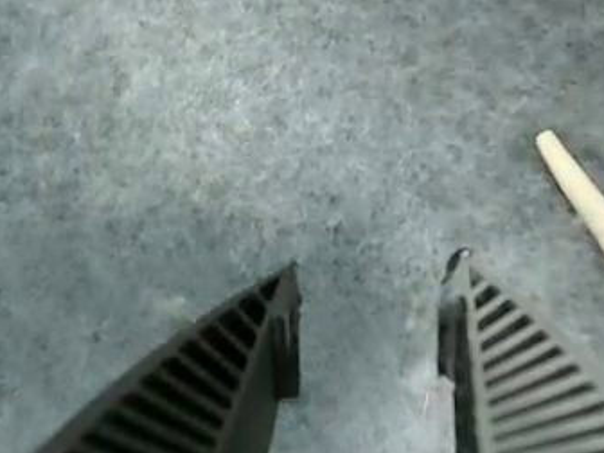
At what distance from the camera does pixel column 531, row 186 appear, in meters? 0.148 m
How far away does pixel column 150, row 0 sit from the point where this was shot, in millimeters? 174 mm
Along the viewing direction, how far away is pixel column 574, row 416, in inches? 3.6 in
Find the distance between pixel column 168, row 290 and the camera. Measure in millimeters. 162 mm
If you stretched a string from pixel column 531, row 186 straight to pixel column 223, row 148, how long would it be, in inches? 2.4 in
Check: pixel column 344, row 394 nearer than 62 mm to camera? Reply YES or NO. NO
